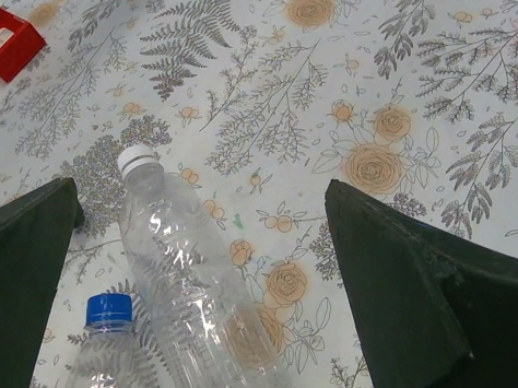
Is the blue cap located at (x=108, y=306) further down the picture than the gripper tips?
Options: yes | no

yes

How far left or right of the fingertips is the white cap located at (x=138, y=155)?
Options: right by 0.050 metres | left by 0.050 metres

left by 0.050 metres

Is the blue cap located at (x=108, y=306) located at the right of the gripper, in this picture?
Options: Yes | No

No

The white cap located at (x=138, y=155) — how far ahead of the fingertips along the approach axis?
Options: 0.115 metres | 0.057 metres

0.115 metres

